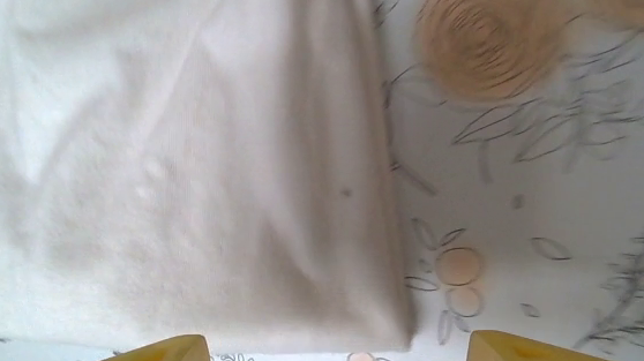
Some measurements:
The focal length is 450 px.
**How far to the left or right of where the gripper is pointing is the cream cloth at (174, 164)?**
2.1 inches to the left

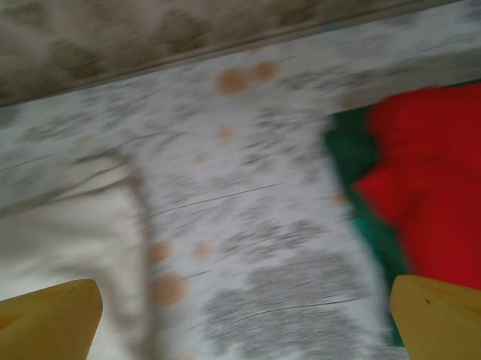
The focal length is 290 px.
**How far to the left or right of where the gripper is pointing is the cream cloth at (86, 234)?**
6.7 inches to the left

